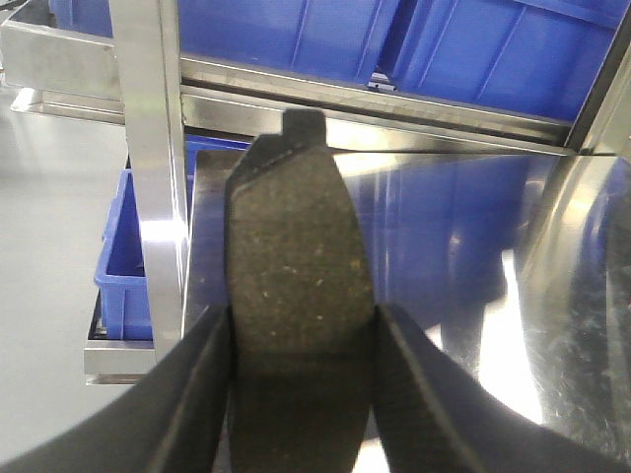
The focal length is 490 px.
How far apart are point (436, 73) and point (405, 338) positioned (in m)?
0.672

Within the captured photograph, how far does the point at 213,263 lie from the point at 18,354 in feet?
3.886

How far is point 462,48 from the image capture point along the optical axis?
68.8 cm

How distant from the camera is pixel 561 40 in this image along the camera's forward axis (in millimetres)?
697

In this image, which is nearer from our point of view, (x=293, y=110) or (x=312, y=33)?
(x=293, y=110)

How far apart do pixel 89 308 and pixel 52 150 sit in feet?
3.465

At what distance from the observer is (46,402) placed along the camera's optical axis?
1227mm

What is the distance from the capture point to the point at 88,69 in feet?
1.860

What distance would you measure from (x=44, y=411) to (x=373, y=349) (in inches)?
53.38

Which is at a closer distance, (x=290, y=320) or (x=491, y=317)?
(x=290, y=320)

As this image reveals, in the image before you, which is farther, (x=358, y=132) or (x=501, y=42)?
(x=501, y=42)

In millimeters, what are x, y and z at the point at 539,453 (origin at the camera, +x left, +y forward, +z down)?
(-30, 63, 31)

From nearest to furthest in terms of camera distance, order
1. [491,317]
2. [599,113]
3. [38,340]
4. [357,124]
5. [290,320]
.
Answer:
[290,320] → [491,317] → [357,124] → [599,113] → [38,340]

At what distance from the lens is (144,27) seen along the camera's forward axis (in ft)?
1.664

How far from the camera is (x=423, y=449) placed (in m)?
0.076

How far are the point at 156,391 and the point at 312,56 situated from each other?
675mm

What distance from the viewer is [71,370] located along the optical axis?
4.294 feet

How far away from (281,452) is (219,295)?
299mm

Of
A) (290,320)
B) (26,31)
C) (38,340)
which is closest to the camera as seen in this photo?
(290,320)

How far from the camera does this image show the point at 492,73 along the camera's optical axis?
28.16 inches

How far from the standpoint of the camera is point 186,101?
1.881 ft

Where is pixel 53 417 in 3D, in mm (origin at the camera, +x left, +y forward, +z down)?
(614, 1198, 493)

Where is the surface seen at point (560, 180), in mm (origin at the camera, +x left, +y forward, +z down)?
(-333, 637, -46)
